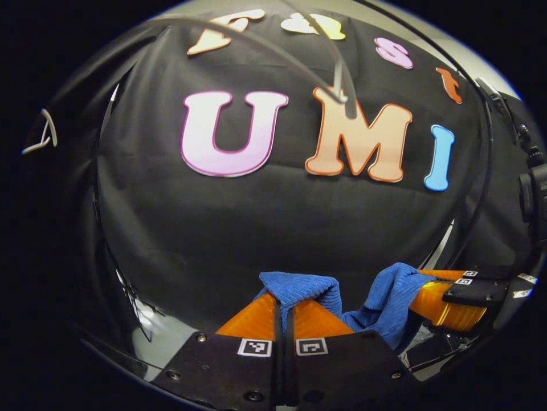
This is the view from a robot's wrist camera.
<question>Of the point at <134, 228> and the point at <269, 296>, which one is farther from the camera?</question>
<answer>point at <134, 228></answer>
<question>What's the camera depth reading for the point at <390, 95>? (in m) Number only.</question>
<answer>0.387</answer>
<question>What depth does the camera see the point at <266, 138> at? (in m) Number only.</question>
<answer>0.468</answer>
<question>Camera distance of the point at <394, 235>? (in m) Number only.</question>
<answer>0.501</answer>
<question>How far into the scene is the point at <375, 237>, counting from the camera? (in m) Number only.</question>
<answer>0.517</answer>
<question>What is the depth value of the point at <131, 174>? (in m) Number only.</question>
<answer>0.451</answer>
